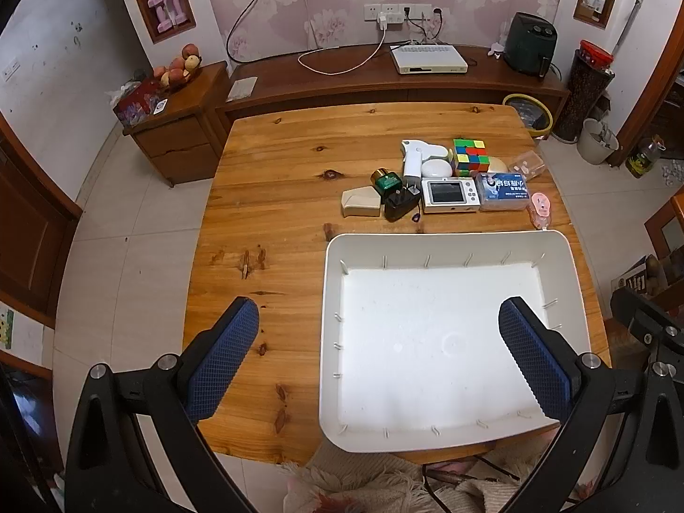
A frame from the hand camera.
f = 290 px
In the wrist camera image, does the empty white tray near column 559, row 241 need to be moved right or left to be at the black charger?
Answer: left
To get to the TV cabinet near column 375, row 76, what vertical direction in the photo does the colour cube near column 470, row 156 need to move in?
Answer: up
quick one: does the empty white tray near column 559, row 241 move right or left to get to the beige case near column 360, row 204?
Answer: left
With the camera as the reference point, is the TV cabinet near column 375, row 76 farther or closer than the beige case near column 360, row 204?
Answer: farther
